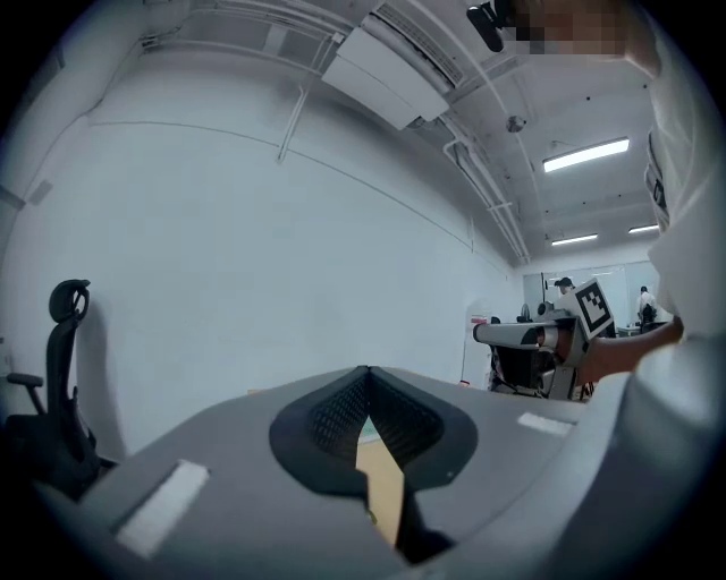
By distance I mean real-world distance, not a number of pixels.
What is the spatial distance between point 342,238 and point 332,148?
0.70 m

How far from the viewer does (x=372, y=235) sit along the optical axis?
1162 millimetres

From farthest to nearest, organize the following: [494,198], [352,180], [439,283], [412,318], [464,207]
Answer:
1. [464,207]
2. [494,198]
3. [439,283]
4. [412,318]
5. [352,180]

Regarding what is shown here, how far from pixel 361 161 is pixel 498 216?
235.3cm

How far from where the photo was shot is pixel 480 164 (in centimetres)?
135.9

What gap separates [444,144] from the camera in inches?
64.67

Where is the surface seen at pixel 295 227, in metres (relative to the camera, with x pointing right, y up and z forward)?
(-0.376, 0.333, 0.865)

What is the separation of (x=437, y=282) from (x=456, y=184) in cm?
180.3

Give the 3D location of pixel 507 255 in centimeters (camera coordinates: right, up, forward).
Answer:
(381.0, 88.4, 378.7)

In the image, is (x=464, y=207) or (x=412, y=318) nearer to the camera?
(x=412, y=318)

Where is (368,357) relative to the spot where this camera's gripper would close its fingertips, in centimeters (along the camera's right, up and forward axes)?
(1.1, -39.1, 94.8)

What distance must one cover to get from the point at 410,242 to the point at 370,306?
666mm

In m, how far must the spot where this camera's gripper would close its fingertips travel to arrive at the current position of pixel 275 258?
0.85

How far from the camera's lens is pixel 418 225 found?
1.48 metres

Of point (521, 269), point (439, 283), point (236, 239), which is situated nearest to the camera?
point (236, 239)

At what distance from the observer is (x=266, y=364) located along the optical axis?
727 millimetres

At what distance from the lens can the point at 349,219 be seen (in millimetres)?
1067

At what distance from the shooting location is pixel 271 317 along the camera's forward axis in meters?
0.77

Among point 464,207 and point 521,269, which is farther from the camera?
point 521,269

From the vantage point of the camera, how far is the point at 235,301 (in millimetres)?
681

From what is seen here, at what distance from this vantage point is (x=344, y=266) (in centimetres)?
101.8

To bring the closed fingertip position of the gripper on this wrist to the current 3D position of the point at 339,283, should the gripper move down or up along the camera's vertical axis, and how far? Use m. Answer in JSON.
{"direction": "up", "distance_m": 0.080}

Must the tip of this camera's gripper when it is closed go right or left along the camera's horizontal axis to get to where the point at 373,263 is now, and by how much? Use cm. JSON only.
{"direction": "right", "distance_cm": 5.0}

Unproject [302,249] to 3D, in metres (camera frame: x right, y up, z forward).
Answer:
(-0.337, 0.208, 0.881)

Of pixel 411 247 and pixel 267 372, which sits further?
pixel 411 247

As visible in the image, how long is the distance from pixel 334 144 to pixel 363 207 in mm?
549

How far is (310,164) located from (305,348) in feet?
3.62
